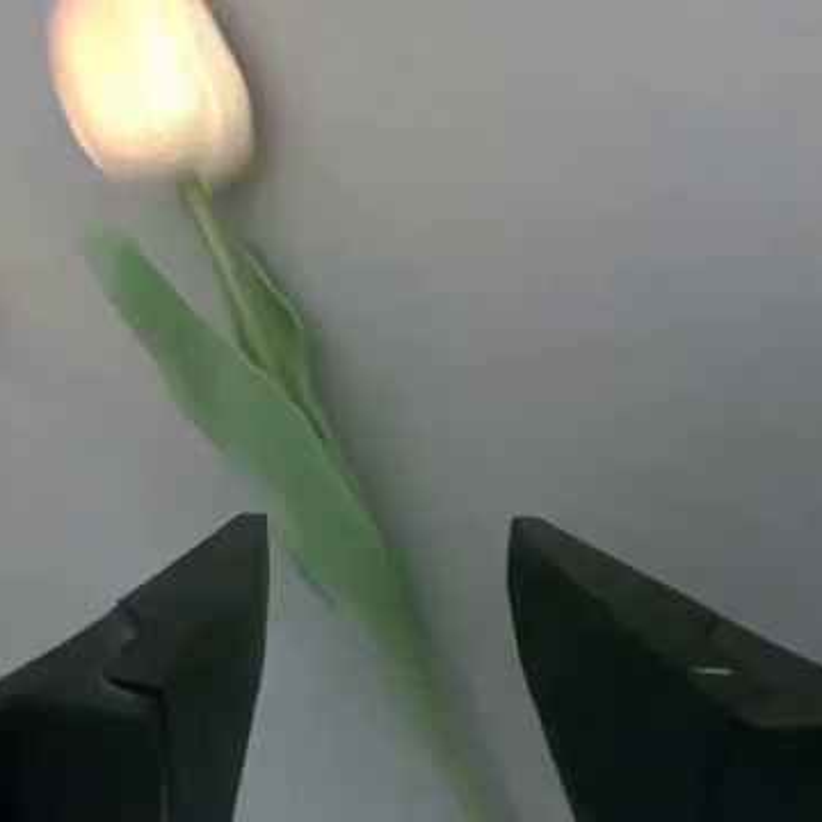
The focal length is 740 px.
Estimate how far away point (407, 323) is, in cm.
13.4
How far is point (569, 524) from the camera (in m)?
0.124
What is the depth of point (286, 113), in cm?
14.1
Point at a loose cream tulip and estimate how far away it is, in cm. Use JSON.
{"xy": [151, 85], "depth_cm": 13.2}
